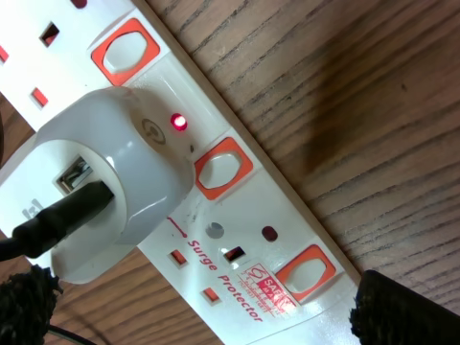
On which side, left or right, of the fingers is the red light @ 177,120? I'm going with left.
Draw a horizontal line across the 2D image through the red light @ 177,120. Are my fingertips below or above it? In the 2D image, the fingertips are below the red light @ 177,120.
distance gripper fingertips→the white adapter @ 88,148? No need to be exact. 0.05 m.
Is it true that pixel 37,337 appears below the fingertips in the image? Yes.
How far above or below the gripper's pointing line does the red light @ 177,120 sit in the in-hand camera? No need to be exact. The red light @ 177,120 is 0.04 m up.
